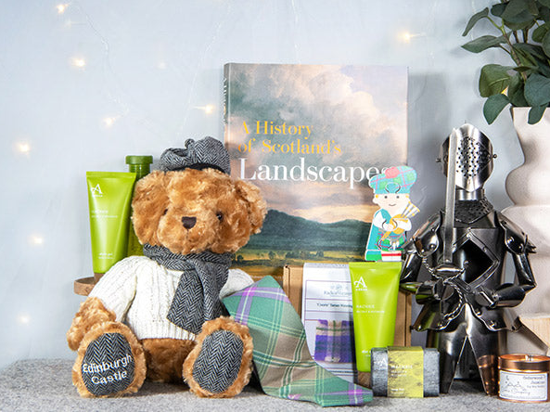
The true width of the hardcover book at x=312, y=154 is 23.6 centimetres.
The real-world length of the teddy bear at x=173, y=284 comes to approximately 30.3 centimetres.
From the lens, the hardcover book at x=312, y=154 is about 114.1 centimetres away.
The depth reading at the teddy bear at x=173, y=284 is 101.6 centimetres.
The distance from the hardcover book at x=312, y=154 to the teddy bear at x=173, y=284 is 25.8 centimetres.
